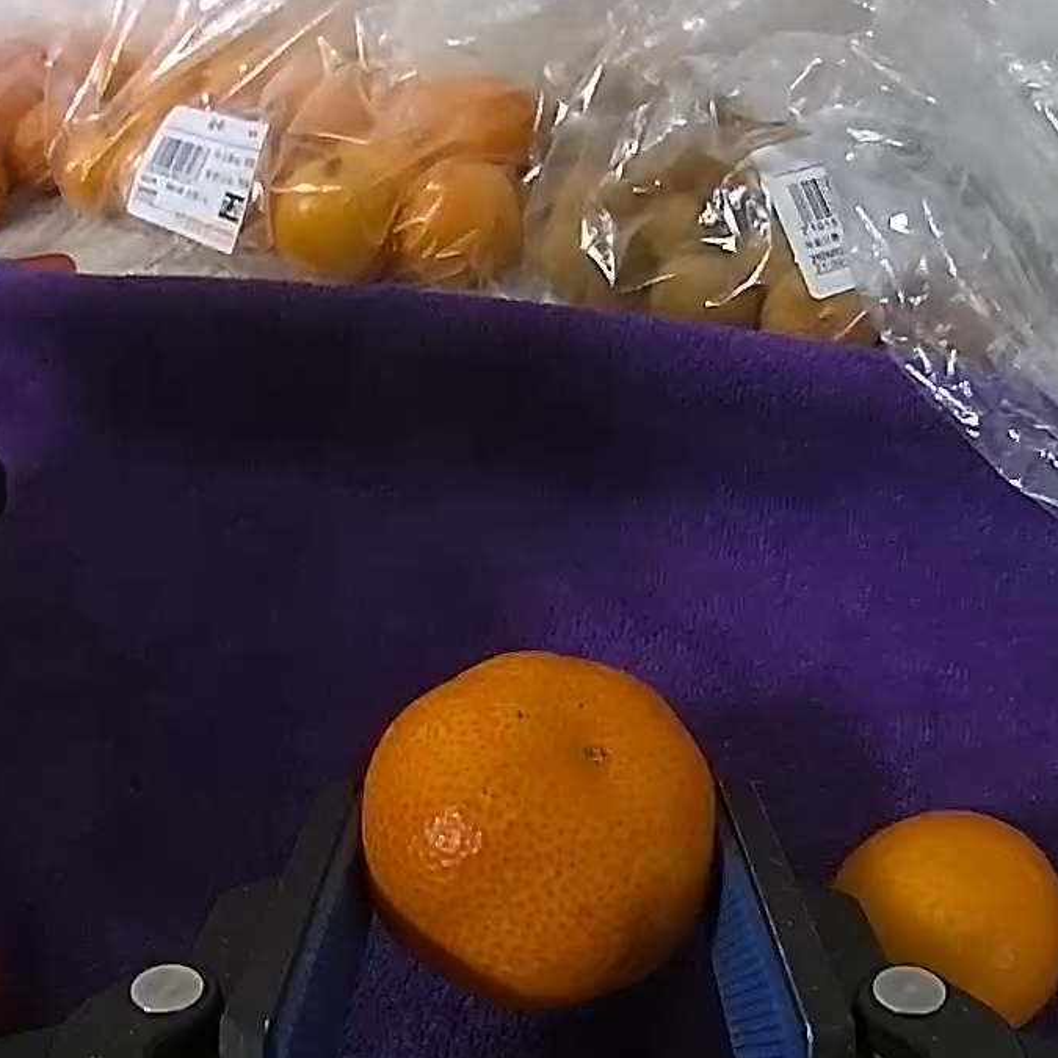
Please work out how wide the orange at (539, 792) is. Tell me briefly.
The orange at (539, 792): about 39 mm.
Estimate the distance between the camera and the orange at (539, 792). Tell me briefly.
Roughly 99 mm from the viewpoint.
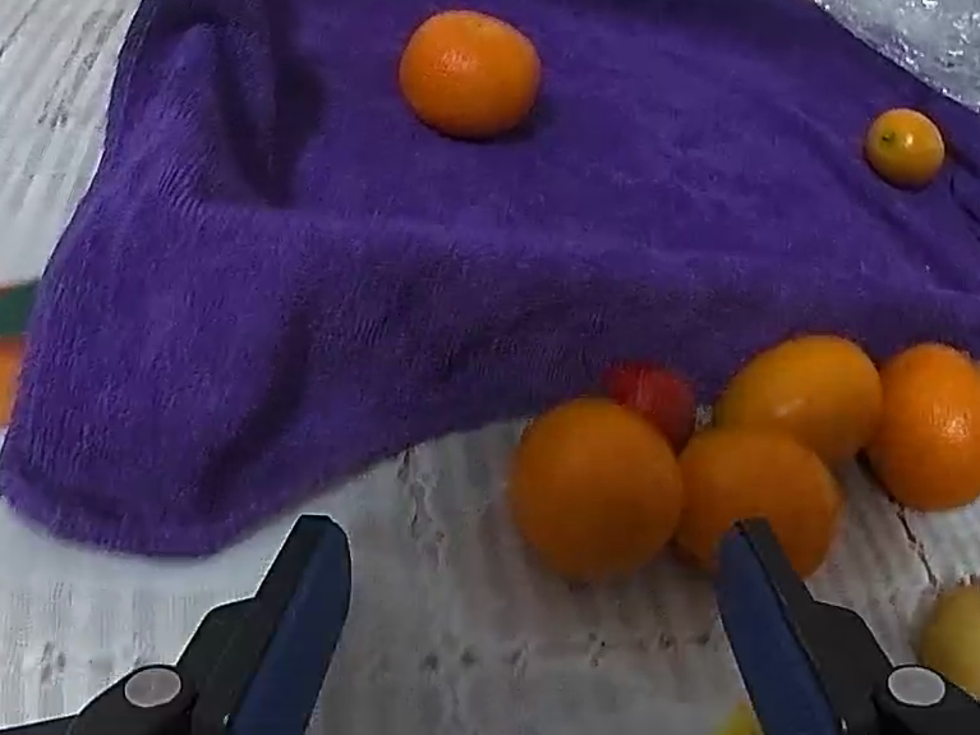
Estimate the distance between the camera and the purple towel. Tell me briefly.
Roughly 127 mm from the viewpoint.
